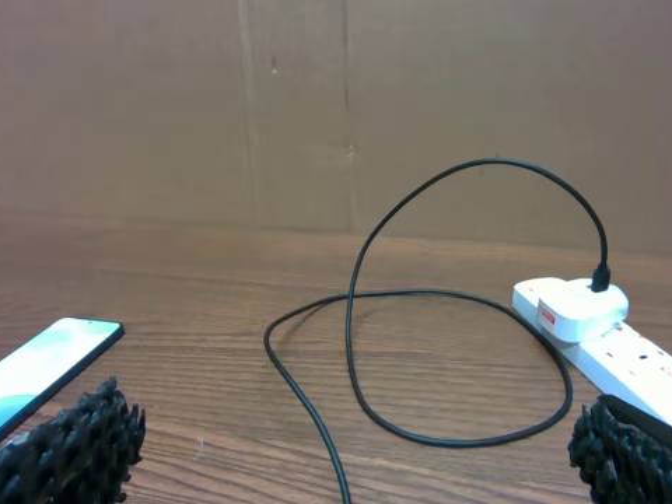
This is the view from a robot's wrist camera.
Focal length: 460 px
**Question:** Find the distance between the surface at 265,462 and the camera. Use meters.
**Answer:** 0.312 meters from the camera.

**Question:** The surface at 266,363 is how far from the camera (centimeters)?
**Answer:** The surface at 266,363 sits about 40.9 centimeters away.

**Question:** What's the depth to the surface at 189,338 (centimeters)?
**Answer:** The depth is 45.0 centimeters.

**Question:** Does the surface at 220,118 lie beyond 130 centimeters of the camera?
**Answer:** no

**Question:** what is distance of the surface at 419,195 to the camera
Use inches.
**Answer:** It's 24.2 inches away.

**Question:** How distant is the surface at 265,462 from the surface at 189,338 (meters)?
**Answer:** I'd say 0.176 meters.

